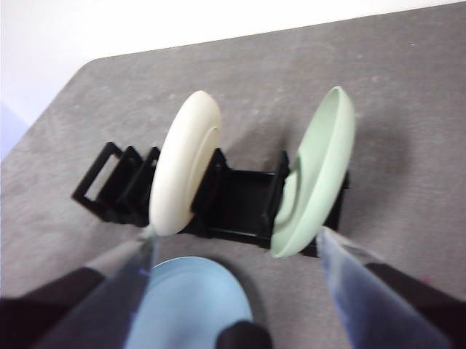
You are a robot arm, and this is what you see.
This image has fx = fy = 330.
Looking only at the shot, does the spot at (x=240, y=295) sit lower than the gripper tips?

Yes.

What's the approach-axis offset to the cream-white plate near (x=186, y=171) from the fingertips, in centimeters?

Around 21.8 centimeters forward.

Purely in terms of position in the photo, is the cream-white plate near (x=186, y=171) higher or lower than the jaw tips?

In the photo, the cream-white plate near (x=186, y=171) appears higher than the jaw tips.

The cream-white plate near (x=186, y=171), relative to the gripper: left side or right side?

Left!

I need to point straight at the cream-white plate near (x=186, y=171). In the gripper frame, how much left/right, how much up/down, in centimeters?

You'd move 5.7 centimeters left and 5.4 centimeters down.

